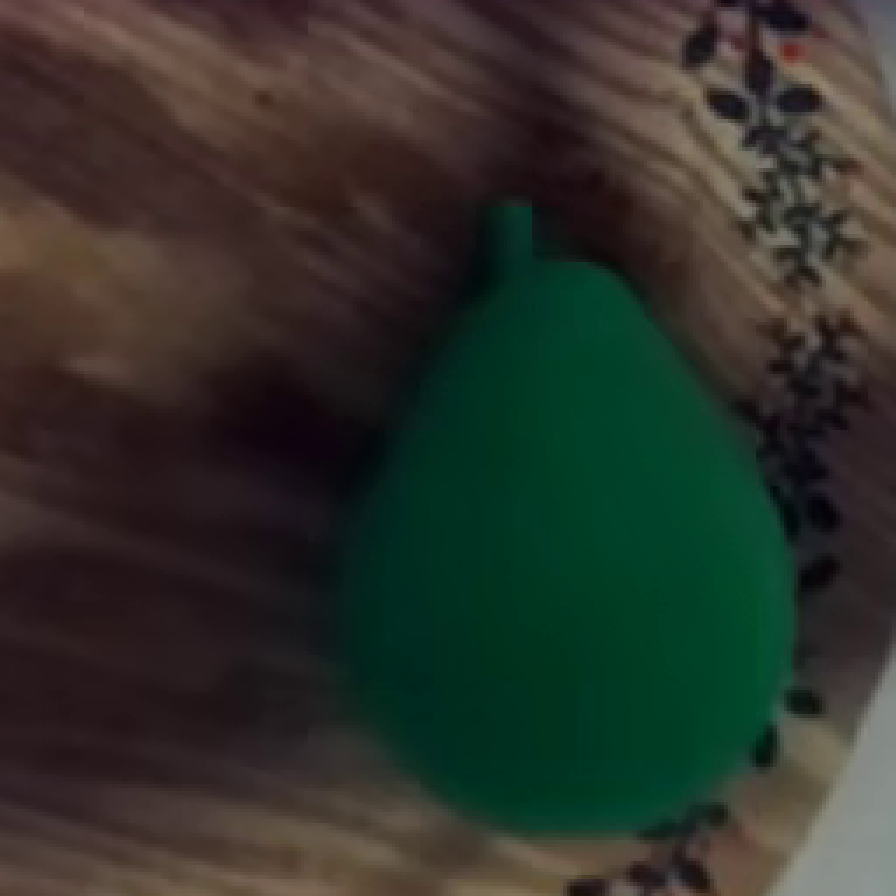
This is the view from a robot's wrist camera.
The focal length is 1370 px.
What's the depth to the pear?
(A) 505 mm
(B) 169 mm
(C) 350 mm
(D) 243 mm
B
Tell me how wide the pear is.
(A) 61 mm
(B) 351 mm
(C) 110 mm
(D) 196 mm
A
